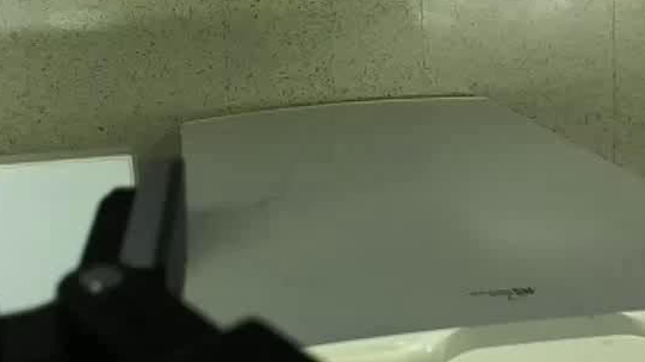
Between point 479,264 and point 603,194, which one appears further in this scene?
point 603,194

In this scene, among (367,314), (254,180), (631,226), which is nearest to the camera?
(367,314)

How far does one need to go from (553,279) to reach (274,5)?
2.747 ft

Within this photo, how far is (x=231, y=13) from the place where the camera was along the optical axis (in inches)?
53.61

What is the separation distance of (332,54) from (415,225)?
66.2 cm

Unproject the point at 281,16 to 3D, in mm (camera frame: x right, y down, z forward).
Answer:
(-65, -263, 1371)

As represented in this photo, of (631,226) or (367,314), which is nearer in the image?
(367,314)

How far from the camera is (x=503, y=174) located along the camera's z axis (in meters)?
0.914

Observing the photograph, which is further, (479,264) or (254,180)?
(254,180)

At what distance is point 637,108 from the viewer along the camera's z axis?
1476 mm

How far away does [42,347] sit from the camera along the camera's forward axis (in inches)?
4.40

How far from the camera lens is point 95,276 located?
0.383 ft

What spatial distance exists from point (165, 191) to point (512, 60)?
1.343m

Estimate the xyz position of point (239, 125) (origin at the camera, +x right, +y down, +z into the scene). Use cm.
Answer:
(-12.3, -8.1, 127.0)

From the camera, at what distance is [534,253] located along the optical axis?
2.295ft

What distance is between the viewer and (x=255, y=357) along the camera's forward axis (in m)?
0.096

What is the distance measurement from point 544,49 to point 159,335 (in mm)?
1398

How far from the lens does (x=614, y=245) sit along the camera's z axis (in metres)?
0.696

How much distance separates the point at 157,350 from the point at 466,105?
48.62 inches

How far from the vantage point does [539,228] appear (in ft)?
2.468

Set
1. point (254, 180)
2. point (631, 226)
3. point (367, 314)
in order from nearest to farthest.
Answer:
point (367, 314), point (631, 226), point (254, 180)

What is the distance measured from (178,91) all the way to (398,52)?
1.180 ft

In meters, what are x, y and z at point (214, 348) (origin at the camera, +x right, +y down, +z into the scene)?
(-0.012, 0.018, 0.098)
